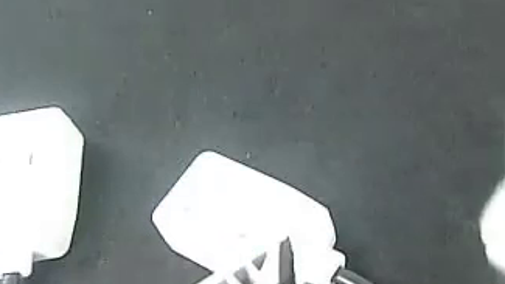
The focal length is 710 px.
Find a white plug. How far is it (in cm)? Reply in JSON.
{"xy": [22, 193], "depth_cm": 22.3}
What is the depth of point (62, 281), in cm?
22.6
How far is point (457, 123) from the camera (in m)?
0.243
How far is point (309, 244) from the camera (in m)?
0.193
